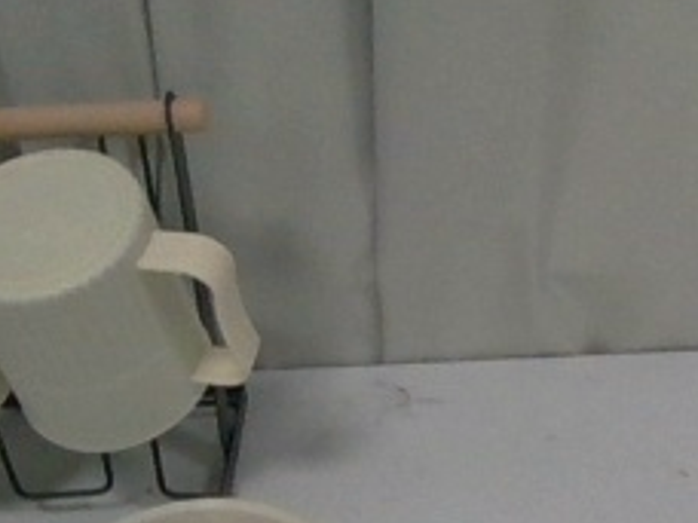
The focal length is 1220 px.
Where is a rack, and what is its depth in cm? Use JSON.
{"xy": [148, 133], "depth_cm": 49.6}
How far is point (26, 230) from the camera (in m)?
0.436
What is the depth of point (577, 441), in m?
0.597
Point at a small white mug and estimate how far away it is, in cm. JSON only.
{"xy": [62, 264], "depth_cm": 42.6}
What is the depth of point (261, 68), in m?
0.548
